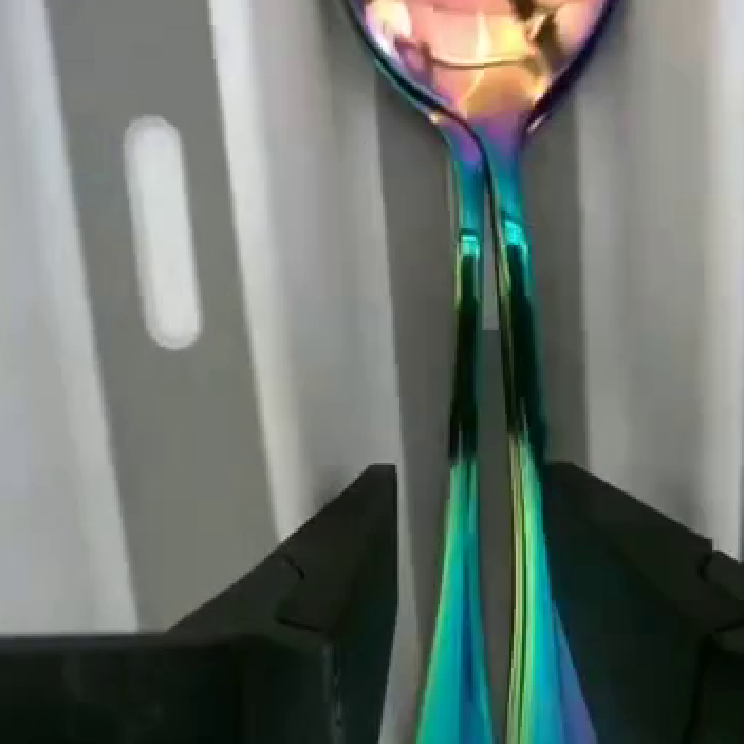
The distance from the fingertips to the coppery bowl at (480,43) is 7 cm.
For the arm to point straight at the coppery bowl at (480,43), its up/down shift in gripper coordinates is 7 cm up.
